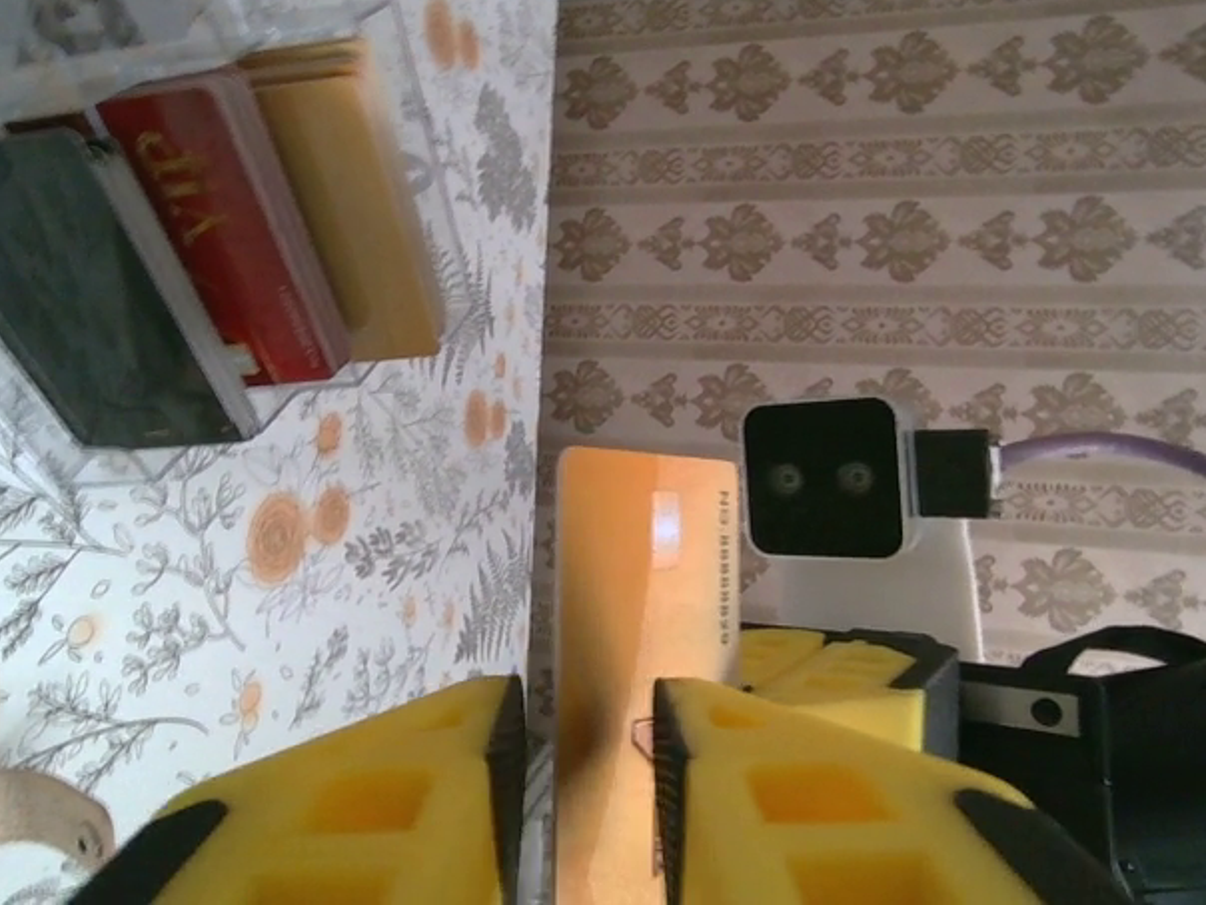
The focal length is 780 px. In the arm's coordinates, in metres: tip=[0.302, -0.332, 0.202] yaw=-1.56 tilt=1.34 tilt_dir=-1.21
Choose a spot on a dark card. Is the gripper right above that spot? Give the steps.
Dark card: pixel (90, 306)
Spot straight below the gripper: (582, 711)
Gap right in the image: about 0.074 m, after correcting for the viewing angle (in raw pixels, the point is left of the landing spot)
Gap up in the image: about 0.056 m
Image right, in the arm's axes = (cos(yaw), sin(yaw)) = (cos(-1.56), sin(-1.56)) = (0.011, -1.000)
Image up, in the arm's axes = (-sin(yaw), cos(yaw)) = (1.000, 0.011)
Move = gap right * image right + gap up * image up = 0.074 * (0.011, -1.000) + 0.056 * (1.000, 0.011) = (0.057, -0.073) m
New position = tip + move = (0.302, -0.332) + (0.057, -0.073) = (0.359, -0.405) m
Length of the move = sqrt(0.057^2 + (-0.073)^2) = 0.093 m
Lined up (within 0.02 m)? 0.093 >= 0.02, so no
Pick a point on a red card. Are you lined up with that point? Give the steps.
Red card: pixel (230, 226)
Spot straight below the gripper: (582, 711)
Gap right in the image: about 0.087 m, after correcting for the viewing angle (in raw pixels, the point is left of the landing spot)
Gap up in the image: about 0.076 m
Image right, in the arm's axes = (cos(yaw), sin(yaw)) = (cos(-1.56), sin(-1.56)) = (0.011, -1.000)
Image up, in the arm's axes = (-sin(yaw), cos(yaw)) = (1.000, 0.011)
Move = gap right * image right + gap up * image up = 0.087 * (0.011, -1.000) + 0.076 * (1.000, 0.011) = (0.077, -0.086) m
New position = tip + move = (0.302, -0.332) + (0.077, -0.086) = (0.379, -0.418) m
Length of the move = sqrt(0.077^2 + (-0.086)^2) = 0.115 m
Lined up (within 0.02 m)? 0.115 >= 0.02, so no
